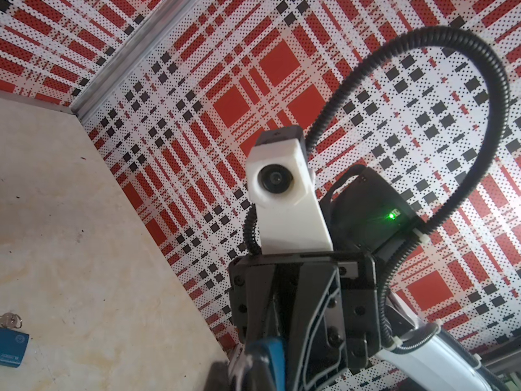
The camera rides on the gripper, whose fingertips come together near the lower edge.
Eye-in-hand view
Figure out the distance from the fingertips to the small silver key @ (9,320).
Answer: Approximately 15.8 in.
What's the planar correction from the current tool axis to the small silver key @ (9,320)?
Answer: Left by 11.4 in / down by 7.3 in.
